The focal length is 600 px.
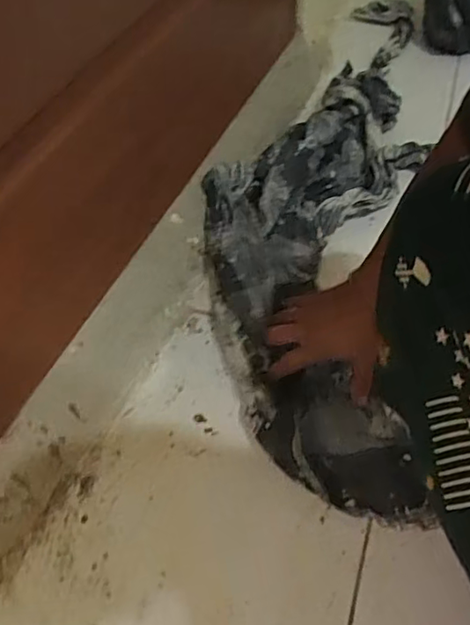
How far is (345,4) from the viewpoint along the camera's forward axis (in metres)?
1.247

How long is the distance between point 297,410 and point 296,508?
0.319 ft

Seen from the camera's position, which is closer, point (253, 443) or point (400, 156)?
point (253, 443)

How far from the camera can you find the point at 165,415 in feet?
2.124

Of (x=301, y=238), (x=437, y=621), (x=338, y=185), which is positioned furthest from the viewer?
(x=338, y=185)

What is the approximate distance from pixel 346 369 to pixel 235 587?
9.33 inches

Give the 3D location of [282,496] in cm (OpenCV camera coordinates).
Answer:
(4.6, 18.0, 60.0)

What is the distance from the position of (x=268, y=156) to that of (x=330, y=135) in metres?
0.090

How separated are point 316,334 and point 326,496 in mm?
164

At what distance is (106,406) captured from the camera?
63.8 cm

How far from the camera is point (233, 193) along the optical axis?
0.793m

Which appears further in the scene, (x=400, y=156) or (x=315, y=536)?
(x=400, y=156)

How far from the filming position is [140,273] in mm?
725

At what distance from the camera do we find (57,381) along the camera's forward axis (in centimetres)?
62.4

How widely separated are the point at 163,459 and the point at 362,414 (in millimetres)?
208

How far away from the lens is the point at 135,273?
72.3 cm

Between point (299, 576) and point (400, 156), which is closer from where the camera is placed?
point (299, 576)

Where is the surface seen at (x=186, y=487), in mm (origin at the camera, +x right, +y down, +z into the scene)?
(-48, 171, 603)

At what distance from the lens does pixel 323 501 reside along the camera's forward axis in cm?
59.3

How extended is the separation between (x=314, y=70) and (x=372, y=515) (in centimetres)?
77.8

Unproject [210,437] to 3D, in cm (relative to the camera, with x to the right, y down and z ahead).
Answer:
(-2.5, 12.9, 63.5)

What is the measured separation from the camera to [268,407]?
2.090 feet

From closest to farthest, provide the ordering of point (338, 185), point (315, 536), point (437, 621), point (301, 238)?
point (437, 621) → point (315, 536) → point (301, 238) → point (338, 185)
